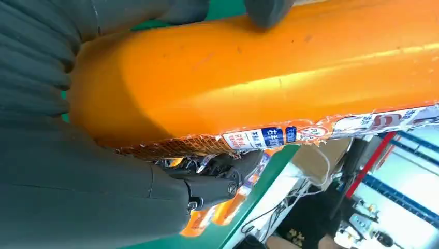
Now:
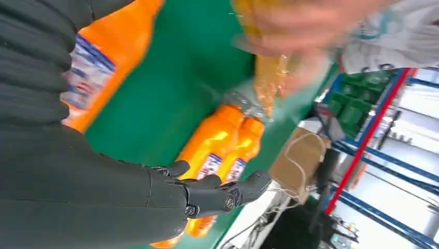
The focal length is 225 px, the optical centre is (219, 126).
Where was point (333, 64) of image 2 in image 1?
hidden
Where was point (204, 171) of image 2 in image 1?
hidden
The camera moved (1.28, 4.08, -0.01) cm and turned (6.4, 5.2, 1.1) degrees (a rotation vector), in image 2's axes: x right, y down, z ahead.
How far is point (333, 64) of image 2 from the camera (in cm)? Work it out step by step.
In image 1: hidden, so can't triangulate
Depth ≈ 82.6 cm
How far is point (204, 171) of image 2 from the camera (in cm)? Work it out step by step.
In image 1: hidden, so can't triangulate
Depth ≈ 38.7 cm
